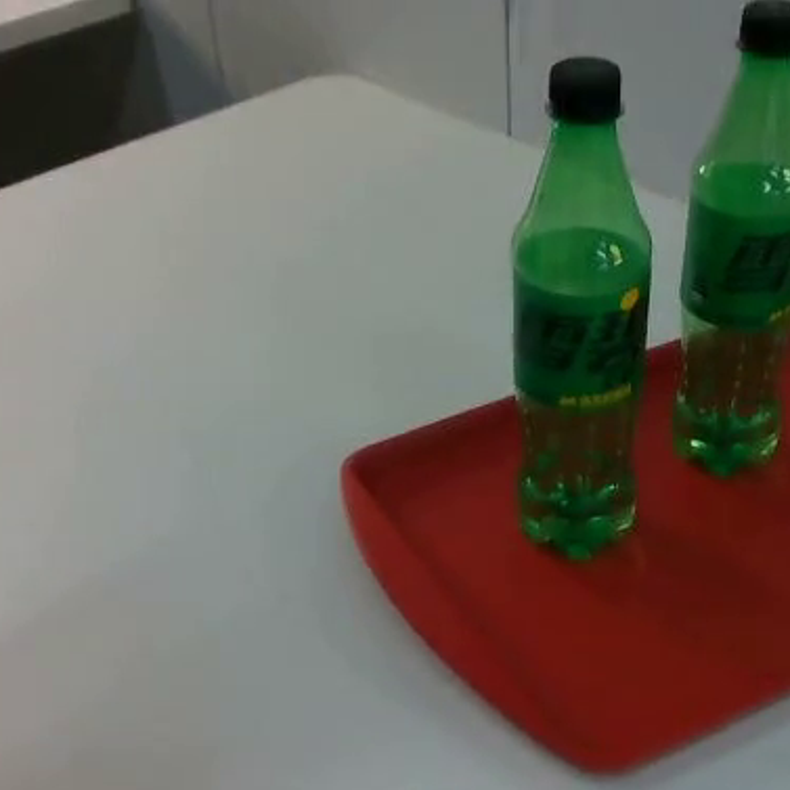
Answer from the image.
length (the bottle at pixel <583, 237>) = 239mm.
